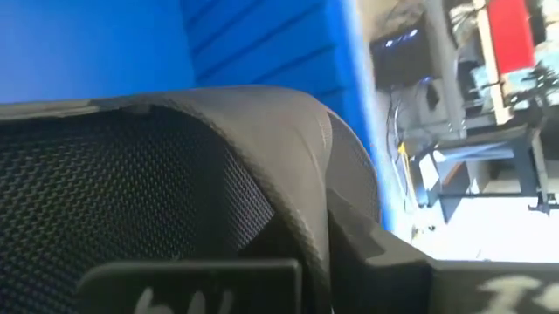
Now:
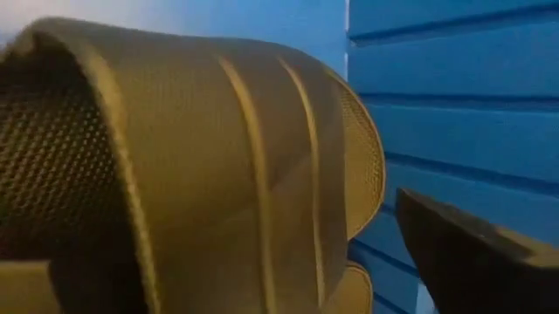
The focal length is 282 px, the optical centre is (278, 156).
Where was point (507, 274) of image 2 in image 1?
on the gripper
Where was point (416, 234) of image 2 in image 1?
on the gripper
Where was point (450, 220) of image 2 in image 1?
on the gripper
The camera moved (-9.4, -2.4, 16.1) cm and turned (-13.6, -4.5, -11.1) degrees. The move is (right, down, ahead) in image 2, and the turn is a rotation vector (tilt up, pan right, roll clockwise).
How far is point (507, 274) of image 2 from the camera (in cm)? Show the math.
Match in image 1: it moves with the camera, so can't triangulate
Depth by eye ≈ 5.9 cm
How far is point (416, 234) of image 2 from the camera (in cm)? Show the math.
Match in image 1: it moves with the camera, so can't triangulate
Depth by eye ≈ 9.1 cm
